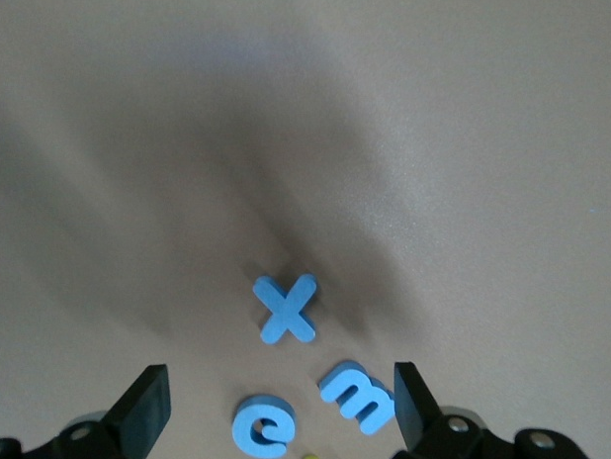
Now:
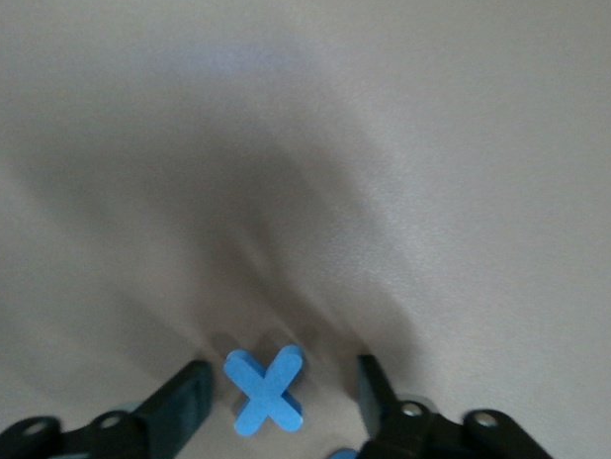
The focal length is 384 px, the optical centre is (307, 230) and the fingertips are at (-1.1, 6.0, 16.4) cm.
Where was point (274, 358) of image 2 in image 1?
[294, 283]
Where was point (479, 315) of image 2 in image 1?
[465, 255]
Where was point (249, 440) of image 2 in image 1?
[272, 348]
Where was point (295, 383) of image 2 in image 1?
[309, 304]
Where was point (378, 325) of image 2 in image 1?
[379, 261]
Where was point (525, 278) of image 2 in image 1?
[507, 227]
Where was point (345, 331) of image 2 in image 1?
[351, 265]
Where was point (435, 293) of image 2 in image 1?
[429, 236]
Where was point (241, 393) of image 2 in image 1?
[266, 309]
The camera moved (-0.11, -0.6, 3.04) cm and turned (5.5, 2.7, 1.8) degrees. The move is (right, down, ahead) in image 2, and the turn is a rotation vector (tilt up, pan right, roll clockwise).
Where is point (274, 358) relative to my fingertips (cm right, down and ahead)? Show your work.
In image 1: (294, 283)
Lens distortion: small
Corrected for the turn = (294, 283) rotated by (-5.5, -2.7, -1.8) degrees = (278, 322)
Disparity in y = 322 - 358 = -36 px
Pixels from centre = 322 - 230 = 92 px
Depth = (focal length * move down - pixels from centre * move ahead) / disparity = (384 * (-0.6) - 92 * 3.04) / (-36) = (-230.4 - 279.68) / (-36) = -510.08 / (-36) = 14.2 cm
Right of the camera = (x - centre x) * depth / focal length = (274 - 307) * 14.2 / 384 = -1.2 cm
Down from the camera = (y - centre y) * depth / focal length = (358 - 230) * 14.2 / 384 = 4.7 cm
Offset = (right, down, depth) - fingertips = (-1.2, 4.7, 14.2) - (-1.1, 6.0, 16.4) = (-0.1, -1.3, -2.2) cm
Between the fingers? maybe
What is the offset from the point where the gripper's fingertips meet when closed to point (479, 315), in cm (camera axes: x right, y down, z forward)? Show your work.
In image 1: (465, 255)
Lens distortion: small
Corrected for the turn = (465, 255) rotated by (-5.5, -2.7, -1.8) degrees = (447, 287)
Disparity in x = 447 - 479 = -32 px
Pixels from centre = 447 - 307 = 140 px
Depth = (focal length * move right - pixels from centre * move ahead) / disparity = (384 * (-0.11) - 140 * 3.04) / (-32) = (-42.24 - 425.6) / (-32) = -467.84 / (-32) = 14.6 cm
Right of the camera = (x - centre x) * depth / focal length = (479 - 307) * 14.6 / 384 = 6.5 cm
Down from the camera = (y - centre y) * depth / focal length = (315 - 230) * 14.6 / 384 = 3.2 cm
Offset = (right, down, depth) - fingertips = (6.5, 3.2, 14.6) - (-1.1, 6.0, 16.4) = (7.6, -2.8, -1.8) cm
Between the fingers? no
